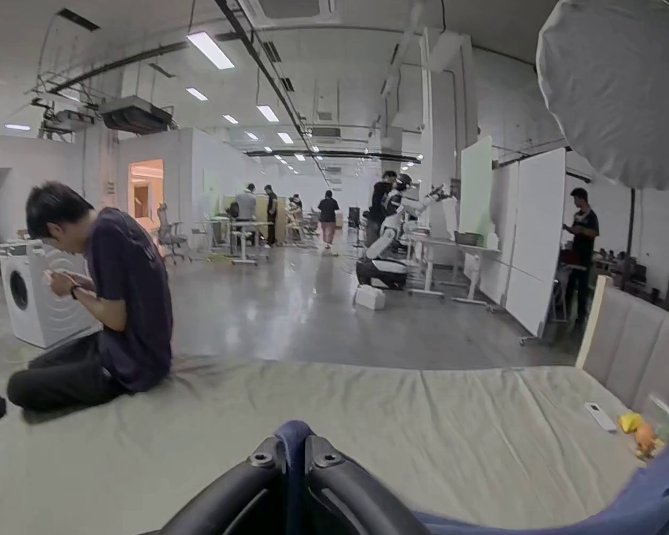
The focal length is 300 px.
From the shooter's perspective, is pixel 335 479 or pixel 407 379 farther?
pixel 407 379

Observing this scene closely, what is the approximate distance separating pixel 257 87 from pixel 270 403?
23.840 ft

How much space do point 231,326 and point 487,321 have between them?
258.3 cm

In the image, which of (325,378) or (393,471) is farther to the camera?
(325,378)

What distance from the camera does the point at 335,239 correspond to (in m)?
6.659

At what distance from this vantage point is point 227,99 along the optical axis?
643.0cm

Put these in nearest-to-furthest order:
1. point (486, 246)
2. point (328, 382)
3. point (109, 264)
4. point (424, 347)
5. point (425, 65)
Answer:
point (109, 264)
point (328, 382)
point (424, 347)
point (486, 246)
point (425, 65)

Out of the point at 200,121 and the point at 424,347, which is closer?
the point at 424,347

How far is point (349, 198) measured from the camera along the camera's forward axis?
688.5cm

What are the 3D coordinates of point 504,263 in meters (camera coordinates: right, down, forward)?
(2.046, -0.095, 3.361)

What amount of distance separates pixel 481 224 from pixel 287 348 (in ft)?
9.632

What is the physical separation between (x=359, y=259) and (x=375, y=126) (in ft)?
14.779

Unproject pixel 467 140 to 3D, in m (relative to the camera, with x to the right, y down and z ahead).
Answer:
(2.605, -2.503, 5.369)

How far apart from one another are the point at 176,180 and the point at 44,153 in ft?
10.613

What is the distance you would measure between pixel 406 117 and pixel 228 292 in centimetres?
561.1

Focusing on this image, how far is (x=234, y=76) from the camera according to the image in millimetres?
5750

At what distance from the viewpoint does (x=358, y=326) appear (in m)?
2.668

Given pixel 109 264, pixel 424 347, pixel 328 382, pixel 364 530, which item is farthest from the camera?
pixel 424 347

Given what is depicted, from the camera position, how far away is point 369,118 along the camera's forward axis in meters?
6.999

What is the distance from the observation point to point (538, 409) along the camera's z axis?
2.376 feet

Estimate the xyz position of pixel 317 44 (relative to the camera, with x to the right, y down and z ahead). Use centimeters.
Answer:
(-19.4, -474.9, 541.1)

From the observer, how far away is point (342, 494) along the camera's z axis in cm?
6.5

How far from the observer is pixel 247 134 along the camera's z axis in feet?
22.938
